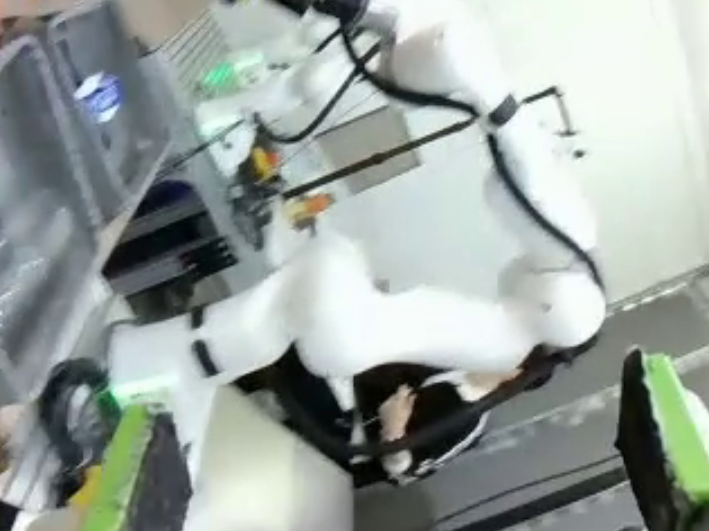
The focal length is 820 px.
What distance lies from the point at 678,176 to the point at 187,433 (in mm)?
2885

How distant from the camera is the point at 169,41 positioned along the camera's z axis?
2060mm

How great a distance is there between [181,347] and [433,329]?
1.125 ft

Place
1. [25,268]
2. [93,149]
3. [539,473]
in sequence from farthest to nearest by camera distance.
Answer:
[539,473] → [93,149] → [25,268]

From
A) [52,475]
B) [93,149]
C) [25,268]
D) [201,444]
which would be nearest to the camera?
[25,268]

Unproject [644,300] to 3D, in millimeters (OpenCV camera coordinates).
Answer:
(1397, 186, 3772)

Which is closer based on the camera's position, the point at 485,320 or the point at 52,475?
the point at 52,475

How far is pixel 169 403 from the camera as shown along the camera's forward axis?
1.106 meters

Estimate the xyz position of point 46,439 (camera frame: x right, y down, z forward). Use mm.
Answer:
(-369, 216, 923)

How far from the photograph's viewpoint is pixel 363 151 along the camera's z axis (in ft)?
8.501

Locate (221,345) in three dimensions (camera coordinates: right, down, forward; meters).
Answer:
(-0.179, 0.110, 1.096)

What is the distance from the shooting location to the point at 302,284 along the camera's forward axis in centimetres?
107.0

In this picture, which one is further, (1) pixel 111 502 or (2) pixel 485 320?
(2) pixel 485 320

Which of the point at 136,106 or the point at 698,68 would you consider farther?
the point at 698,68

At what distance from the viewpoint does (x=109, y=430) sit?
1.067m

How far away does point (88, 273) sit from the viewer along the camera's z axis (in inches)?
28.38

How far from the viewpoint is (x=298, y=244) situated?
2357 mm

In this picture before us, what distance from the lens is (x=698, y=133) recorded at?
3.293 m

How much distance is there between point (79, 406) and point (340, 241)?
0.413m

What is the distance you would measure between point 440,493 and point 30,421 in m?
2.740

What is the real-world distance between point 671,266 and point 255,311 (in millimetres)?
3046

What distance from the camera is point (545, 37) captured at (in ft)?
10.321

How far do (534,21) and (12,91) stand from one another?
2.755 m
